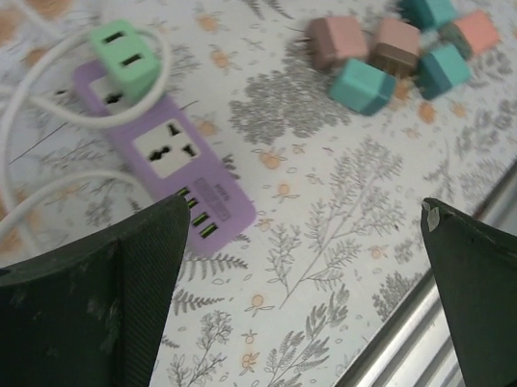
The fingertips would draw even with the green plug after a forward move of 10.5 centimetres.
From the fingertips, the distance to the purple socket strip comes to 14.7 centimetres.
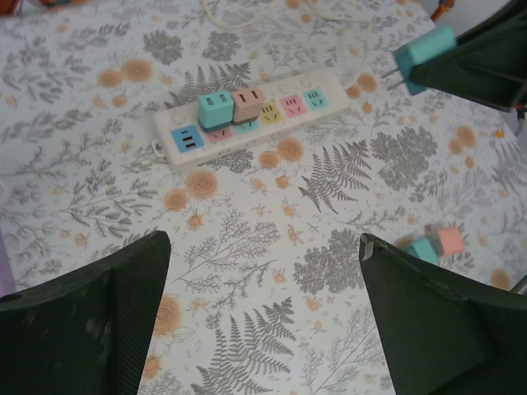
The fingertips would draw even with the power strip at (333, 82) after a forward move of 39.7 centimetres.
